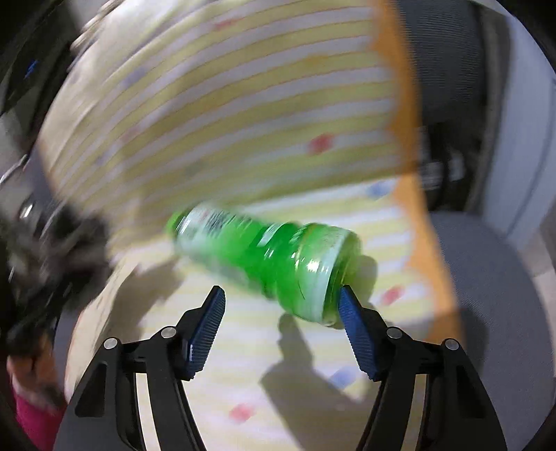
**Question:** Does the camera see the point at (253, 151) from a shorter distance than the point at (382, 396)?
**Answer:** no

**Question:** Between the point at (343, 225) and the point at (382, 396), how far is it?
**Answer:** roughly 6.2 inches

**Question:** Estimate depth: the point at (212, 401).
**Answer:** roughly 4.8 inches

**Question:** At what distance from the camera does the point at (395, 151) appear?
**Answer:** roughly 6.0 inches

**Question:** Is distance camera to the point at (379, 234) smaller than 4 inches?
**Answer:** no

